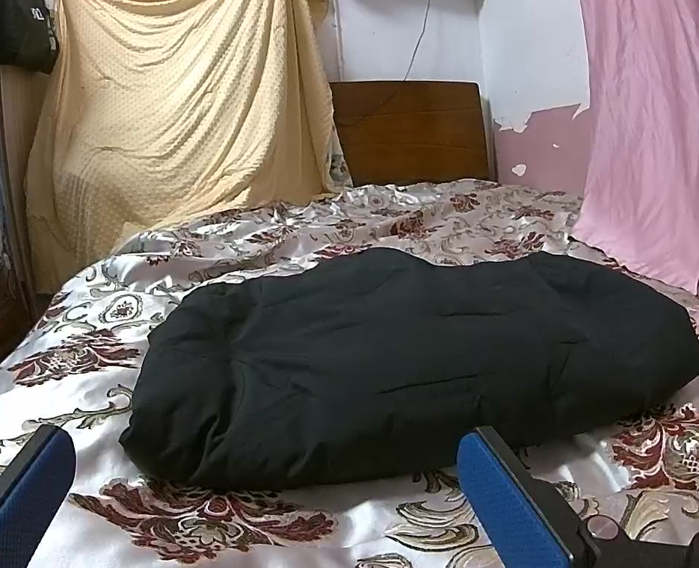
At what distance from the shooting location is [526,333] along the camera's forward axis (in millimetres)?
350

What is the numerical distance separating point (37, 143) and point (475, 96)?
1.899m

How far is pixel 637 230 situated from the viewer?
91.2 cm

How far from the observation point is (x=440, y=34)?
1984mm

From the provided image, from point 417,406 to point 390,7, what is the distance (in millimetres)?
2154

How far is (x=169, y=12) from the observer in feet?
5.278

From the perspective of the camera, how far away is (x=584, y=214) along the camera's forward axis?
105.0 centimetres

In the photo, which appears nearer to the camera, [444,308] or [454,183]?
[444,308]

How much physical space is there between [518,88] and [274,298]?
182.9 centimetres

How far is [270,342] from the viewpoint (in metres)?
0.375

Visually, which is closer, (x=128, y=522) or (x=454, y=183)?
(x=128, y=522)

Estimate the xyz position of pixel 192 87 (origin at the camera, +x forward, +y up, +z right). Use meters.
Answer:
(1.554, 0.749, -0.565)

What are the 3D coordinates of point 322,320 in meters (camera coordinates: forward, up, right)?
(0.377, -0.030, -0.022)

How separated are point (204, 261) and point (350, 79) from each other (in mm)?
1525

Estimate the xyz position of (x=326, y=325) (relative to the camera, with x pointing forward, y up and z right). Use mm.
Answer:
(371, -33, -18)

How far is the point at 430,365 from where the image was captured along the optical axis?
0.319 m

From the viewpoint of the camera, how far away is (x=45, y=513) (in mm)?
77

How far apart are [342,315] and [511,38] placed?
1919 millimetres

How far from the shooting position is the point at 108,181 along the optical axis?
131.9cm

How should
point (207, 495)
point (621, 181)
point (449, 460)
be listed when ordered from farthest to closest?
point (621, 181)
point (449, 460)
point (207, 495)

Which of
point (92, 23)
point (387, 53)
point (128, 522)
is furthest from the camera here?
point (387, 53)

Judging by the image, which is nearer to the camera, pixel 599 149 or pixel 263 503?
pixel 263 503

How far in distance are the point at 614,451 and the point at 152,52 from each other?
191.7 cm
